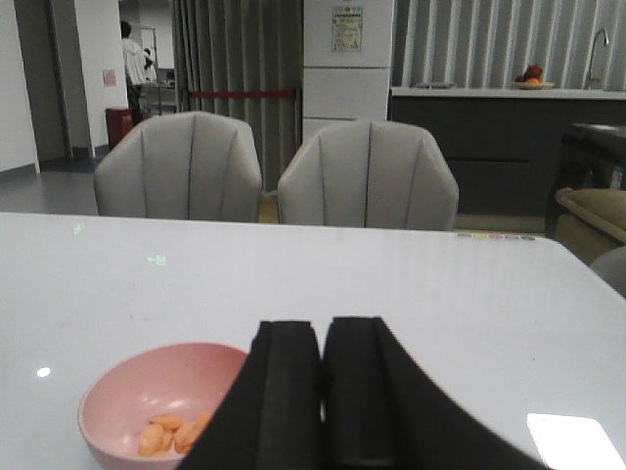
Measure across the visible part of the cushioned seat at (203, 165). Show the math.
Physical size ≈ 43.9 cm
Edge pixels: (102, 161), (259, 168)
Apparent size = √((259 − 102)² + (168 − 161)²) = 157 px
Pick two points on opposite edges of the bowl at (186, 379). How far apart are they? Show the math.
Physical size ≈ 7.7 cm
Edge pixels: (112, 367), (188, 420)
Apparent size = √((188 − 112)² + (420 − 367)²) = 93 px
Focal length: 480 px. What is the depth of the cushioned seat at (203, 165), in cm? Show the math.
Distance from the camera = focal length × physical size / apparent size = 480 × 43.9 / 157 = 134.2 cm
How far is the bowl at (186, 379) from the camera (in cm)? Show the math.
Distance from the camera = focal length × physical size / apparent size = 480 × 7.7 / 93 = 39.7 cm
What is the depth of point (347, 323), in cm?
11.2
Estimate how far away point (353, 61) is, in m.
3.079
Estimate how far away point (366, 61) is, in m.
3.065
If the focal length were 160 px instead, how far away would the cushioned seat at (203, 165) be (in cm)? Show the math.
Distance from the camera = focal length × physical size / apparent size = 160 × 43.9 / 157 = 44.7 cm
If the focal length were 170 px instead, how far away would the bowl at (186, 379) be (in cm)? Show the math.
Distance from the camera = focal length × physical size / apparent size = 170 × 7.7 / 93 = 14.1 cm
